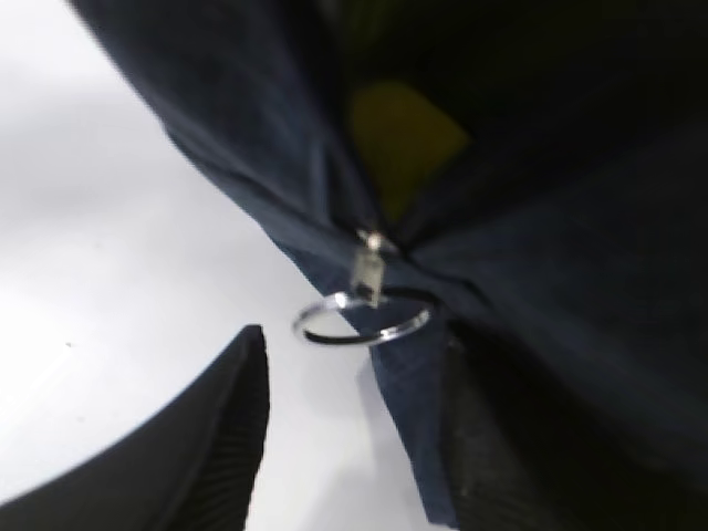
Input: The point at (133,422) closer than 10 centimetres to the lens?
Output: no
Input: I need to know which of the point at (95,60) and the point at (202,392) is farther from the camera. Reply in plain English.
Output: That would be the point at (95,60).
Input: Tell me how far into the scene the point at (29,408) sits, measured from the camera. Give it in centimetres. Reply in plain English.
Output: Estimated at 17.7 centimetres.
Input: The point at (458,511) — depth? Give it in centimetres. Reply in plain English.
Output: It's about 10.5 centimetres away.
